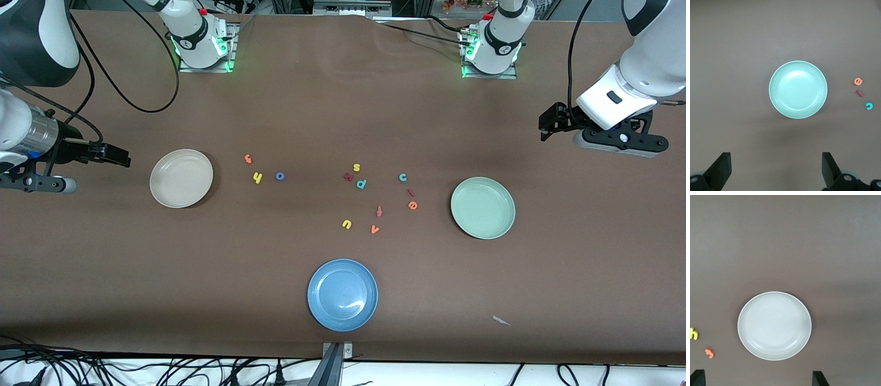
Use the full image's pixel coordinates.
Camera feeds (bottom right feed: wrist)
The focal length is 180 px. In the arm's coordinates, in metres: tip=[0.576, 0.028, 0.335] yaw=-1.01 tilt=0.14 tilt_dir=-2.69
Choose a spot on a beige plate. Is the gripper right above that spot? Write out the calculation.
Beige plate: at (746, 336)
Where the gripper would land: (769, 300)
Offset right in the image ≈ -0.065 m
Offset up in the image ≈ -0.102 m
Image right, in the arm's axes = (cos(yaw), sin(yaw)) = (cos(-1.01), sin(-1.01)) = (0.532, -0.847)
Image up, in the arm's axes = (-sin(yaw), cos(yaw)) = (0.847, 0.532)
Move = offset right · image right + offset up · image up = -0.065 · (0.532, -0.847) + (-0.102) · (0.847, 0.532) = (-0.121, 0.001) m
Target = tip + move = (0.576, 0.028) + (-0.121, 0.001) = (0.455, 0.029) m
Length of the move = √((-0.121)² + 0.001²) = 0.121 m
Lined up (within 0.02 m)? 0.121 ≥ 0.02, so no
